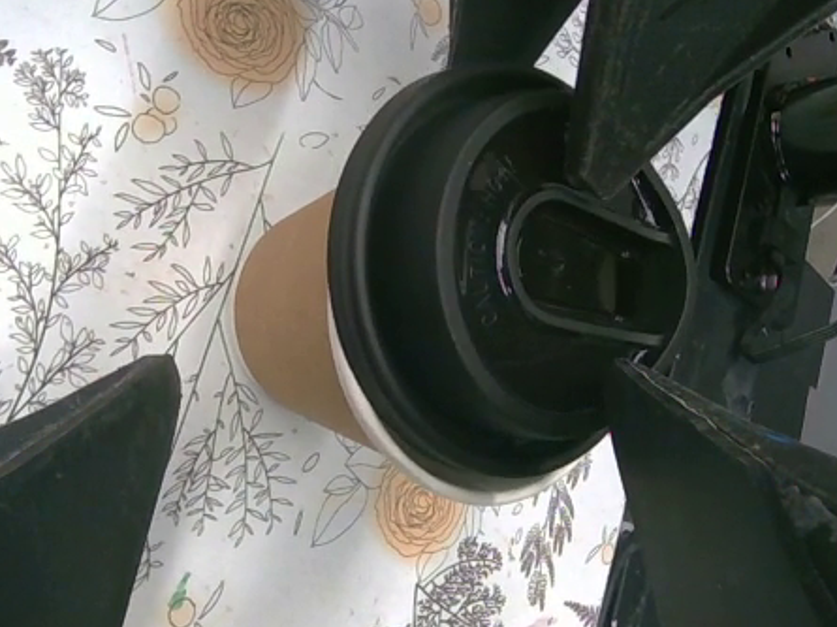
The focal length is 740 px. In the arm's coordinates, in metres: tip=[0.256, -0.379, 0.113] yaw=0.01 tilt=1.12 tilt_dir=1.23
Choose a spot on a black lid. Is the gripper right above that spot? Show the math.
Black lid: at (491, 289)
Where the gripper would land: (392, 376)
Offset right in the image ≈ 0.007 m
Offset up in the image ≈ 0.016 m
Image right, in the arm's axes = (cos(yaw), sin(yaw)) = (cos(0.01), sin(0.01)) = (1.000, 0.010)
Image up, in the arm's axes = (-sin(yaw), cos(yaw)) = (-0.010, 1.000)
Move = offset right × image right + offset up × image up = 0.007 × (1.000, 0.010) + 0.016 × (-0.010, 1.000) = (0.007, 0.016) m
Target = tip + move = (0.256, -0.379) + (0.007, 0.016) = (0.263, -0.363) m
Length of the move = √(0.007² + 0.016²) = 0.017 m
Lined up (within 0.02 m)? 0.017 < 0.02, so yes
